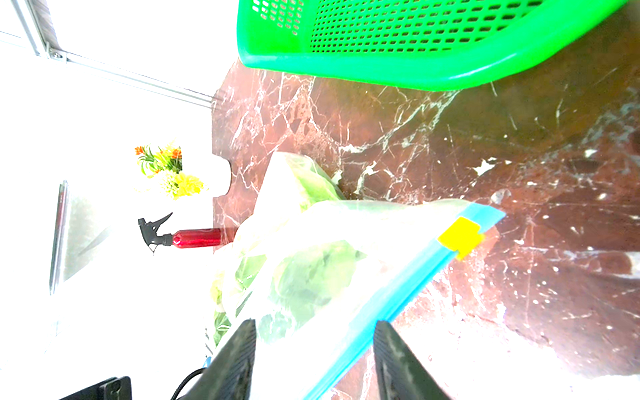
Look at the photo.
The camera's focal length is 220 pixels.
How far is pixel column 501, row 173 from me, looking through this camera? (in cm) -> From where the picture was taken, pixel column 501, row 173 is about 16.5 centimeters away.
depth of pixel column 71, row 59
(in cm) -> From the viewpoint of this photo, pixel column 71, row 59 is 58.0 centimeters away.
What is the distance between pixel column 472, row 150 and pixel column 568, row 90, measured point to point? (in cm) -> The Euclidean distance from pixel column 472, row 150 to pixel column 568, row 90 measures 5.8 centimeters.
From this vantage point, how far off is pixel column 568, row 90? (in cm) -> Seen from the camera, pixel column 568, row 90 lies at a depth of 14.1 centimeters.
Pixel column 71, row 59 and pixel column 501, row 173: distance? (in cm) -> Taking depth into account, pixel column 71, row 59 and pixel column 501, row 173 are 92.9 centimeters apart.
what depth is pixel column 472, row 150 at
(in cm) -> Along the camera's viewing axis, pixel column 472, row 150 is 18.0 centimeters out.
